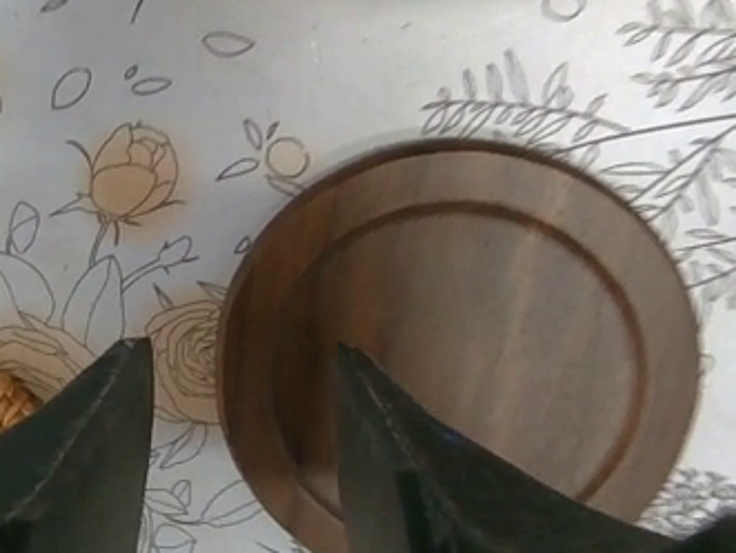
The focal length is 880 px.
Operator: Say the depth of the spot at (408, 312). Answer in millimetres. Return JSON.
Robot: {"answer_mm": 163}
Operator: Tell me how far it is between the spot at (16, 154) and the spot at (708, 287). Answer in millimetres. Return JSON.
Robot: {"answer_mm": 132}
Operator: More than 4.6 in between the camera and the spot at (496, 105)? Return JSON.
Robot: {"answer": true}
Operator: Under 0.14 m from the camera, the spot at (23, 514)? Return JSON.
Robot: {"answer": true}
